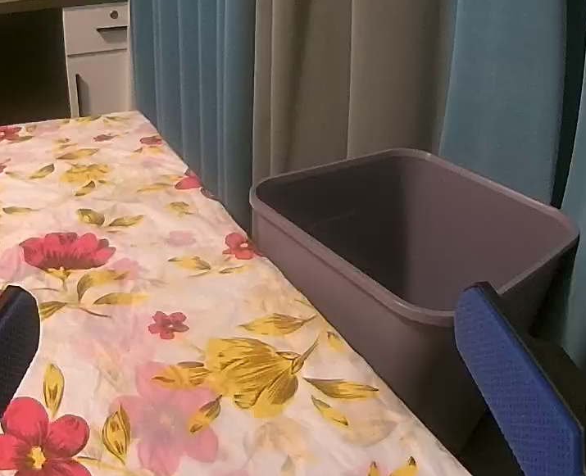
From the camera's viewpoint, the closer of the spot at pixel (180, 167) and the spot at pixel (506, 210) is the spot at pixel (506, 210).
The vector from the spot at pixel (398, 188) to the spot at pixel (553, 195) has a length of 18.0 cm.
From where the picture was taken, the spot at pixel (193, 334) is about 34.2 cm away.
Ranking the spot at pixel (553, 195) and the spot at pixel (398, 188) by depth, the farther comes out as the spot at pixel (398, 188).
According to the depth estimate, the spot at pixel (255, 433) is 27.2 cm from the camera.
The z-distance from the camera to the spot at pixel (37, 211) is 47.1 cm.
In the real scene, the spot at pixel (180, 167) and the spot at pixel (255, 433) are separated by 38.4 cm, point to point.
